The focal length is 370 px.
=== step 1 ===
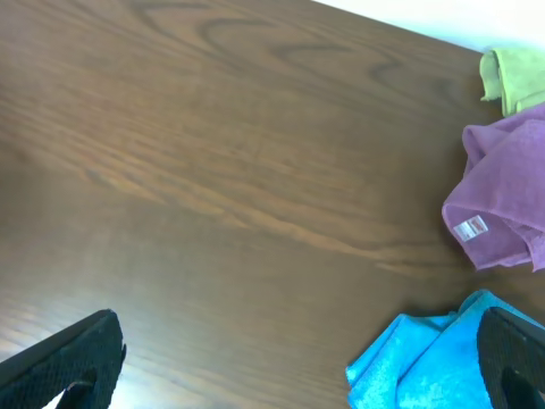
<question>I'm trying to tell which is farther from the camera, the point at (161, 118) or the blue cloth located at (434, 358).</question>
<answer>the point at (161, 118)</answer>
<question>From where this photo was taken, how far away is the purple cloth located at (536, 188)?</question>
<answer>38.4 centimeters</answer>
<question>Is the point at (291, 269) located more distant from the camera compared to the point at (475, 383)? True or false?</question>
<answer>true</answer>
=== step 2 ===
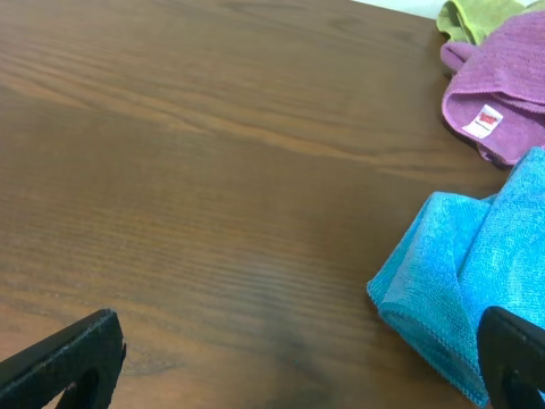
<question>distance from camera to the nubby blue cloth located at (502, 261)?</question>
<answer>20.3 centimeters</answer>
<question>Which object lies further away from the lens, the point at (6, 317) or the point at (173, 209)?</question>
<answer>the point at (173, 209)</answer>
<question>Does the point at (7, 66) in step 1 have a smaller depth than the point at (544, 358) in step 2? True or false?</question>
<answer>false</answer>
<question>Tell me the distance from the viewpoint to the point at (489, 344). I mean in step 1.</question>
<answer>8.7 centimeters</answer>
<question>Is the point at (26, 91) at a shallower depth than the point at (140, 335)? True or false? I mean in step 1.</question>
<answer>false</answer>
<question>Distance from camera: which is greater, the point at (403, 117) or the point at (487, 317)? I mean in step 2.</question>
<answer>the point at (403, 117)</answer>
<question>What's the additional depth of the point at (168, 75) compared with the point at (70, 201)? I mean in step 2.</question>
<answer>10.2 centimeters</answer>
